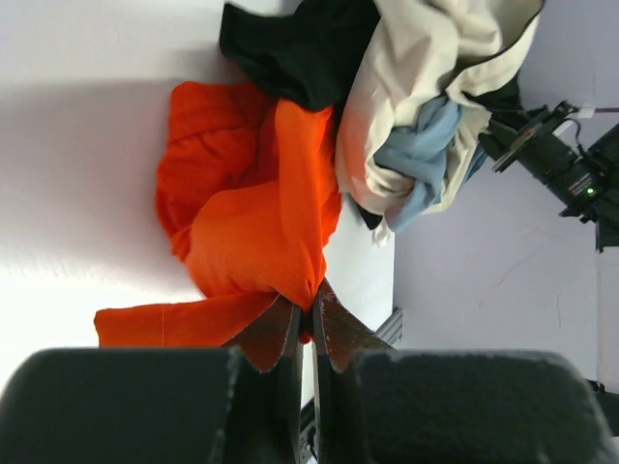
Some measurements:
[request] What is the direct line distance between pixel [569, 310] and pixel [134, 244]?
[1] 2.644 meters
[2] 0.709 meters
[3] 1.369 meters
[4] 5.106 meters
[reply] [2]
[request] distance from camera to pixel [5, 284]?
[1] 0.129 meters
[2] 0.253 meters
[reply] [2]
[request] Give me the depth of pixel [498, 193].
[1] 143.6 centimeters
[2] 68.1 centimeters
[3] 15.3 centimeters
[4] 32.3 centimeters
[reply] [2]
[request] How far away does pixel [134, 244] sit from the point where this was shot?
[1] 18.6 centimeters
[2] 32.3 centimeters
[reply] [2]
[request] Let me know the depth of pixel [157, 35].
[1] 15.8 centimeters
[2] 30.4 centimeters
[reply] [2]
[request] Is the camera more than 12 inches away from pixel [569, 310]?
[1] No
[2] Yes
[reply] [2]
